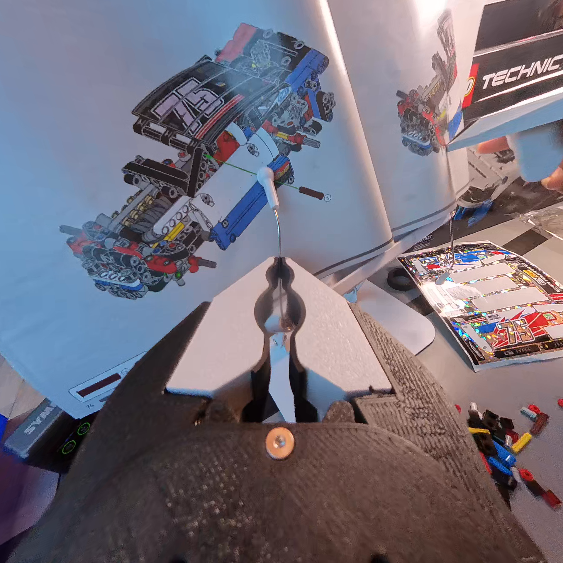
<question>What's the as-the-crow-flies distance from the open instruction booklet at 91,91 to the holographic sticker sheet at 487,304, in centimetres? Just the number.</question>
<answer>42.0</answer>
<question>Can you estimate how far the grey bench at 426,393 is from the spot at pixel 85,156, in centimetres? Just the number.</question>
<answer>16.4</answer>
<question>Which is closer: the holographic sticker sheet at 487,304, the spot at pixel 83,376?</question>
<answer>spot at pixel 83,376</answer>
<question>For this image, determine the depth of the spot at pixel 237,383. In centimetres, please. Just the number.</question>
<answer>6.7</answer>
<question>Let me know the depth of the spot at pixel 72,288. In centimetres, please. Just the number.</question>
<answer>11.8</answer>
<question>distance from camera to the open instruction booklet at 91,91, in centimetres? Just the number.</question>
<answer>10.6</answer>
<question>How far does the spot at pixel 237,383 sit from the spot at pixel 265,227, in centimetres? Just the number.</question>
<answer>9.8</answer>
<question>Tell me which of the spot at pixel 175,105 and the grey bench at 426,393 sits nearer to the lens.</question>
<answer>grey bench at 426,393</answer>
